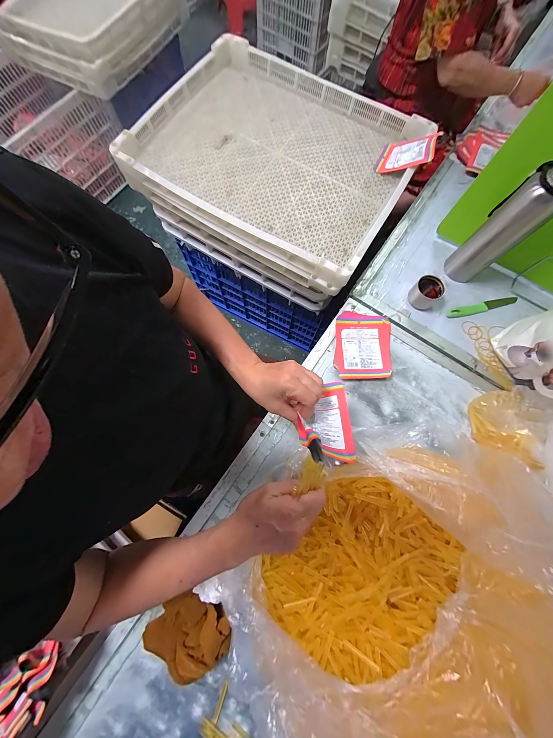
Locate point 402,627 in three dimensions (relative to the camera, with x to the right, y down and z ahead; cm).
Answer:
(19.7, 40.1, 38.7)

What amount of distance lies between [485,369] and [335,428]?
42.3 centimetres

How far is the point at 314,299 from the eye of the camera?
71.7cm

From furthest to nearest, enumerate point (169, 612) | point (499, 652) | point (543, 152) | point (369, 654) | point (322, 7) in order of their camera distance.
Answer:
1. point (322, 7)
2. point (543, 152)
3. point (169, 612)
4. point (369, 654)
5. point (499, 652)

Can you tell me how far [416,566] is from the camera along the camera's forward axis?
409 millimetres

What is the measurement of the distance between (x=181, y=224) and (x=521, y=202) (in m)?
0.79

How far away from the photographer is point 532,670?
340 millimetres

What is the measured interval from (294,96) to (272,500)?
1011 mm

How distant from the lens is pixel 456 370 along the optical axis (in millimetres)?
550

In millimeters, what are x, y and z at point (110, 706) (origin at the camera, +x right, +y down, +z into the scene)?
(-262, 531, 392)

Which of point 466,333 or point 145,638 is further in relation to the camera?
point 466,333

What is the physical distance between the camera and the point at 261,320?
116.8cm

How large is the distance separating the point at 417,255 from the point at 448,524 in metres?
0.58

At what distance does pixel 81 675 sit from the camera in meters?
0.41

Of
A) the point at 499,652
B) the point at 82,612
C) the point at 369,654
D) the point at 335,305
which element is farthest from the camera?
the point at 335,305

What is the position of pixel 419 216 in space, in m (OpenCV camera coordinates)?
(0.372, -0.396, 0.647)

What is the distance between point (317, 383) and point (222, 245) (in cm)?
56.6

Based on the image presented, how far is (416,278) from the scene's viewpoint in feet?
1.93

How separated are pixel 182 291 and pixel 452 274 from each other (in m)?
0.63

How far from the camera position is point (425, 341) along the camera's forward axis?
1.866ft

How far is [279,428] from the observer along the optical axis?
1.691ft

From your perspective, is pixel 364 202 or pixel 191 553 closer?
pixel 191 553

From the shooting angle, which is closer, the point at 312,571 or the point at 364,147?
the point at 312,571
